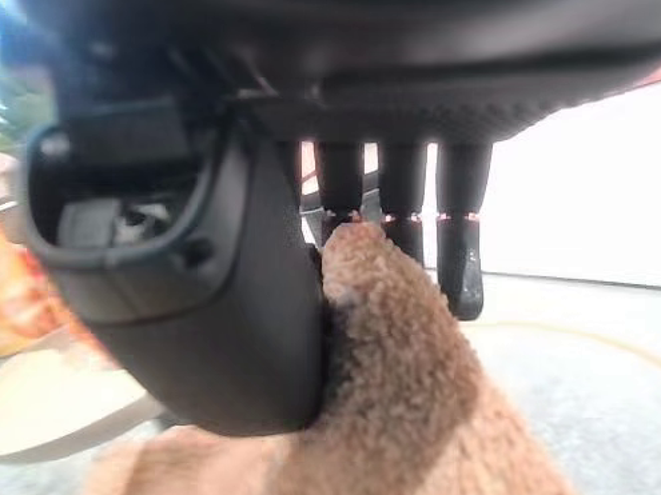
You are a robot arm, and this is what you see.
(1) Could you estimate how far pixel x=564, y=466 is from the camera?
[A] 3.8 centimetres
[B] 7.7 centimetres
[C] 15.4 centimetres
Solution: [C] 15.4 centimetres
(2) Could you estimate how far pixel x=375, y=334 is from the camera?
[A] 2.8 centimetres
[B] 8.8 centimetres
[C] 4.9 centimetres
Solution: [B] 8.8 centimetres
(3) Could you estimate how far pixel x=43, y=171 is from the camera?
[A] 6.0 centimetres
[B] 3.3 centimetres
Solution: [A] 6.0 centimetres
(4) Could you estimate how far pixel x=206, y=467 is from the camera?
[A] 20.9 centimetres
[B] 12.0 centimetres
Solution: [B] 12.0 centimetres
